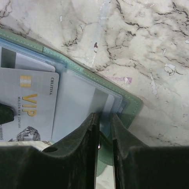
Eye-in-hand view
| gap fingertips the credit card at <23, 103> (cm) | 8 |
